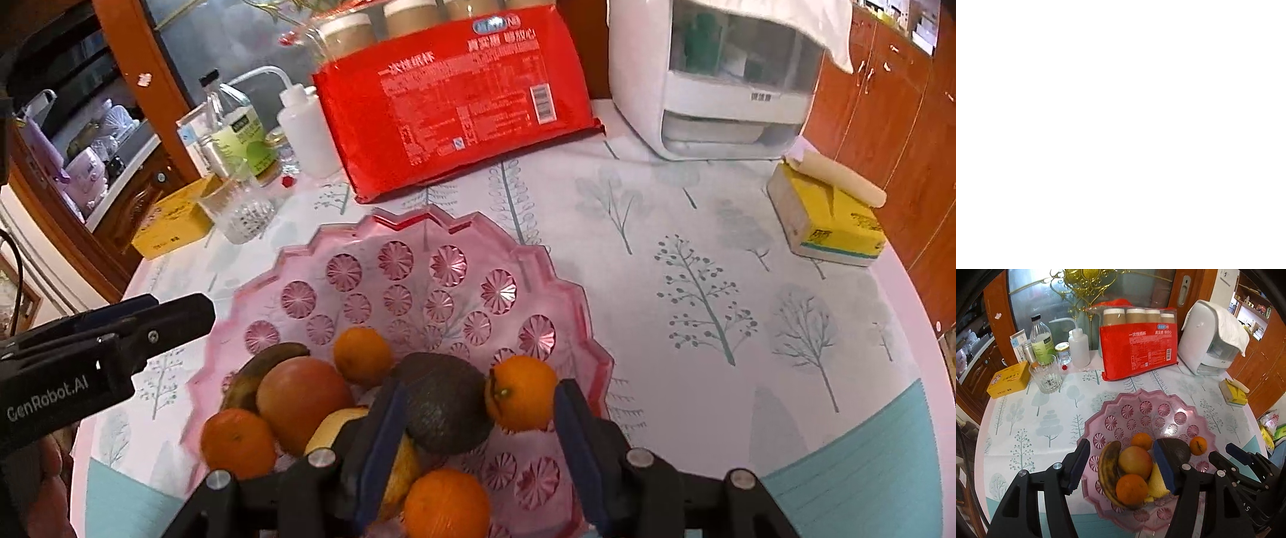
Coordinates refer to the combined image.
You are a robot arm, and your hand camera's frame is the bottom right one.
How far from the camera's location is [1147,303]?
36.1 centimetres

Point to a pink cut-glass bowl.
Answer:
(1141, 397)

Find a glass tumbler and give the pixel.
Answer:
(1046, 374)

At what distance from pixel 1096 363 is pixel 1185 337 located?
355mm

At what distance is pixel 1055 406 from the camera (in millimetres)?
304

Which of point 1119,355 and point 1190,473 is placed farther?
point 1119,355

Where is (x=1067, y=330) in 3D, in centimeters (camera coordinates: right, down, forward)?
(-19.4, -28.9, 37.1)

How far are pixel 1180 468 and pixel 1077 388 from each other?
0.328 metres

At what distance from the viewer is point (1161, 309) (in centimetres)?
29.9

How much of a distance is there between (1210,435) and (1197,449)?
53 mm

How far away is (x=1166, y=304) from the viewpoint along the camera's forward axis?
1.145ft

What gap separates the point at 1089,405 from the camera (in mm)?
315

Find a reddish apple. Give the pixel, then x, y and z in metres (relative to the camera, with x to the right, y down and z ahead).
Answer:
[1135, 462], at (0.024, 0.082, 0.182)

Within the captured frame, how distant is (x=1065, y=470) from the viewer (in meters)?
0.073

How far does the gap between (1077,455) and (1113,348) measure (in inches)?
10.73

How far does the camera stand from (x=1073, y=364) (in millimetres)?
382

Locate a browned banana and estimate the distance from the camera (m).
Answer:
(1106,467), 0.179 m

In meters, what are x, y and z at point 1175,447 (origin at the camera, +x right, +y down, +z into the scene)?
(0.104, 0.070, 0.213)

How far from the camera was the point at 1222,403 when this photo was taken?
36.6cm

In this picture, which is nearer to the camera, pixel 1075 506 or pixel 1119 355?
pixel 1075 506

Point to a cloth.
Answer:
(1230, 326)

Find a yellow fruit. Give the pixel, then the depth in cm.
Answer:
(1157,482), 16.7 cm

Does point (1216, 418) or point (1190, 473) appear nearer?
point (1190, 473)
